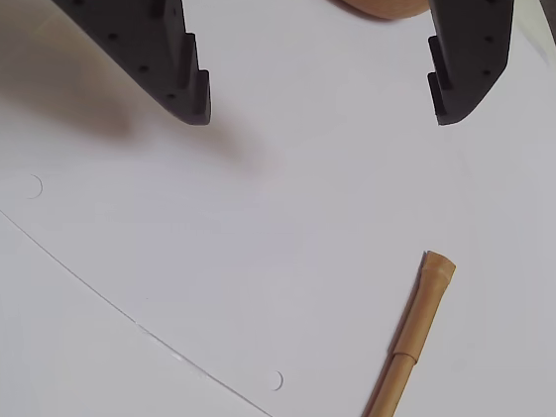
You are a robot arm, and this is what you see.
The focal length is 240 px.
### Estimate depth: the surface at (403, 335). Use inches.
~7.7 in

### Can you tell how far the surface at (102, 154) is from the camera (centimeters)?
~13.8 cm

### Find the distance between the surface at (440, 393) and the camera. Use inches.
~8.0 in

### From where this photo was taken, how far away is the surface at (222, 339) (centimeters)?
~14.6 cm

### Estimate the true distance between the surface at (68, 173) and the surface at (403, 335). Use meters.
~0.252 m

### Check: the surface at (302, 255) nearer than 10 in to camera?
Yes

